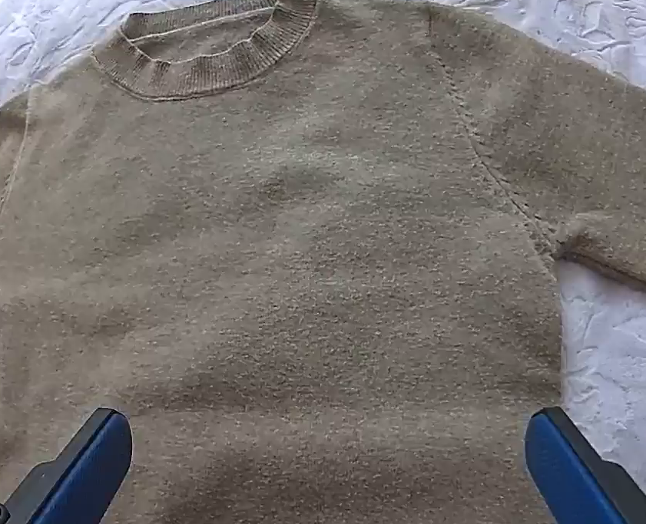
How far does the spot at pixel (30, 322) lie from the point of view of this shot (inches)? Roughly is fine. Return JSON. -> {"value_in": 11}
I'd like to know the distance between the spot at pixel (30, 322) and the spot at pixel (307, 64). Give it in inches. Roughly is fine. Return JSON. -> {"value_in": 10}
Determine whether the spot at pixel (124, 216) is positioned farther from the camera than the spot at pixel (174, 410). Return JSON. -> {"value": true}
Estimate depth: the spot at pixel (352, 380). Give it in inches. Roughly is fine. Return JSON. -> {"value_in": 9}
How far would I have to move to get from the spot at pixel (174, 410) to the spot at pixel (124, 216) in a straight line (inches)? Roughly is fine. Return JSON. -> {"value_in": 5}
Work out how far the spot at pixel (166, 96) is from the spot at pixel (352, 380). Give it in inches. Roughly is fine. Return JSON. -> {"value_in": 9}
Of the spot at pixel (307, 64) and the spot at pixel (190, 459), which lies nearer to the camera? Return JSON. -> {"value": "spot at pixel (190, 459)"}
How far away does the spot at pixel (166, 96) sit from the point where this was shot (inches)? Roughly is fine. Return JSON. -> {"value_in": 12}
